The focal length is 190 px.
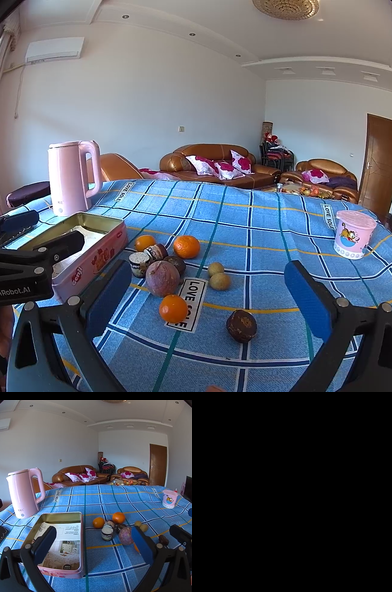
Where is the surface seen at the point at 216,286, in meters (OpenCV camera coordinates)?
(0.027, 0.124, 0.233)

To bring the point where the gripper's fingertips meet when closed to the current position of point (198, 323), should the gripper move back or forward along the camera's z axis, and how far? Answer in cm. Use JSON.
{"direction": "forward", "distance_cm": 5.7}

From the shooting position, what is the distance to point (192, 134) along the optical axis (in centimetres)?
303.3

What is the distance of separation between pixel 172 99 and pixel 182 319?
2.983 m

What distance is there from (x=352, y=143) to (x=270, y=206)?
4.004 metres

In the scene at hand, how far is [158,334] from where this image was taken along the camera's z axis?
0.163 meters

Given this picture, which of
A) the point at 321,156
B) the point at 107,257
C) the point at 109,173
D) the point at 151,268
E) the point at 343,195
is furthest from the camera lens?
the point at 321,156

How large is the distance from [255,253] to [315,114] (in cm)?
437.0

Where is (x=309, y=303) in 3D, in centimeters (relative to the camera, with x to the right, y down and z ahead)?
(5.5, 5.2, 6.6)

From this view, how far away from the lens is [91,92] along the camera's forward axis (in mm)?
1848

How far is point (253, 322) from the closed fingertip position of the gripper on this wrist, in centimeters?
11.5

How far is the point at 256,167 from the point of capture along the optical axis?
3.457 metres

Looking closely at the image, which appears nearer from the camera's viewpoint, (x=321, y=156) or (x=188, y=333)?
(x=188, y=333)

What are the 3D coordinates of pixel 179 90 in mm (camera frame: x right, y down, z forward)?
(-283, -1714, 2665)

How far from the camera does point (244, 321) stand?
0.164 metres

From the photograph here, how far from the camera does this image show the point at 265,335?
0.158 metres

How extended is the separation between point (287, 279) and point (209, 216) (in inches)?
14.23

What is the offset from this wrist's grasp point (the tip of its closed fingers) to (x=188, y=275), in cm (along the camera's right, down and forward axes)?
(-2.1, 7.8, 14.2)

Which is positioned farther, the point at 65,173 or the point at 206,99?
the point at 206,99

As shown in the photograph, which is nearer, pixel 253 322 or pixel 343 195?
pixel 253 322

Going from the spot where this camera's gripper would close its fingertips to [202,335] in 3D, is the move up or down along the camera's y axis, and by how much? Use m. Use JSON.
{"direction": "down", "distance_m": 0.111}

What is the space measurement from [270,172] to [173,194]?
10.295ft

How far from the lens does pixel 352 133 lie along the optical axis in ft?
8.873

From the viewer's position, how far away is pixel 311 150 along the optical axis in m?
3.488

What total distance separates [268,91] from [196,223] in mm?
4883

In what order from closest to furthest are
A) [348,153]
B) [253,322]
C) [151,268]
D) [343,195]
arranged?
[253,322]
[151,268]
[343,195]
[348,153]

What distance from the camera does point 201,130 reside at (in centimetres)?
312.8
